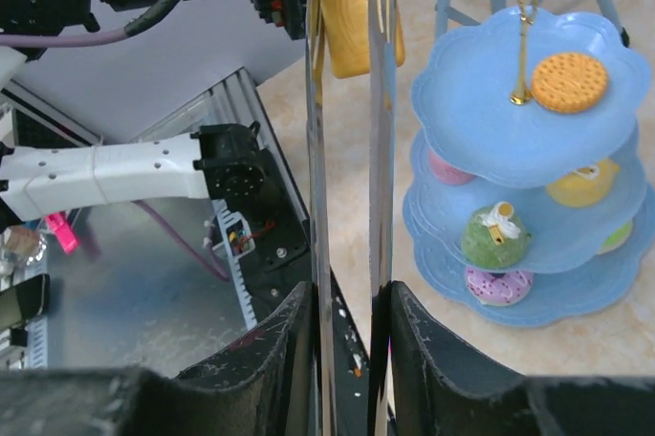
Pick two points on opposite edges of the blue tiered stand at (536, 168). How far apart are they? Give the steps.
True size ≈ 20.3 cm
Opposite edges: (411, 159), (645, 176)
Size in the image = √((645 − 411)² + (176 − 159)²) = 235 px
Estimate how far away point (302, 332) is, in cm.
9.6
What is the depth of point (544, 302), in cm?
41.8
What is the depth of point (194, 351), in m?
0.546
